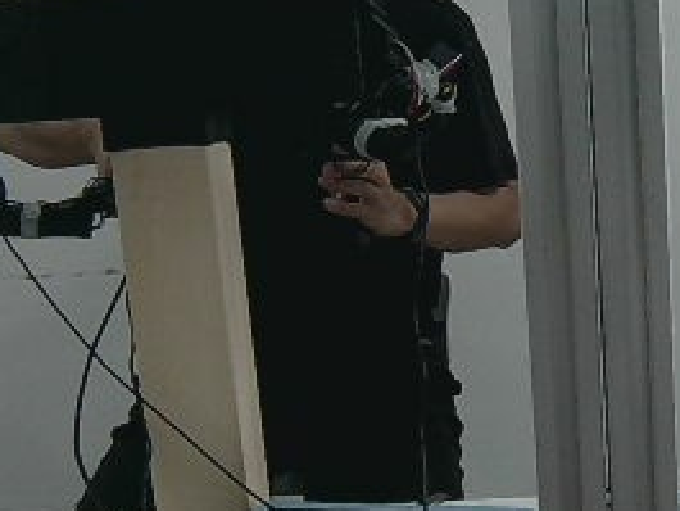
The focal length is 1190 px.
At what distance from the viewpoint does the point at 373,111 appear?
1.178 metres

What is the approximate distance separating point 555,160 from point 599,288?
0.185ft

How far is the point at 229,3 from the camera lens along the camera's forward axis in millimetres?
1141

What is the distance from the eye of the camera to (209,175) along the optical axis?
1.174 m

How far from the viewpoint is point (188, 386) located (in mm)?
1202

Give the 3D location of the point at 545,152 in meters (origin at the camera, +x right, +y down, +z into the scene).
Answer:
(0.084, -0.043, 0.490)

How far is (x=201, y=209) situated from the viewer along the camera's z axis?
118.0cm

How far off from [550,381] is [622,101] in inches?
4.76

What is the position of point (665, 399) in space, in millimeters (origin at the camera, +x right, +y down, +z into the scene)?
(137, 61, 492)

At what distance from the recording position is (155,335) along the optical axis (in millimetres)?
1201

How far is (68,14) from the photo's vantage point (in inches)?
45.92

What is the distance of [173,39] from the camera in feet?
3.787

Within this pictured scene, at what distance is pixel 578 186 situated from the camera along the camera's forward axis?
486 mm

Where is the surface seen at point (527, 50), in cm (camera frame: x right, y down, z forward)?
(7.6, -8.3, 48.5)
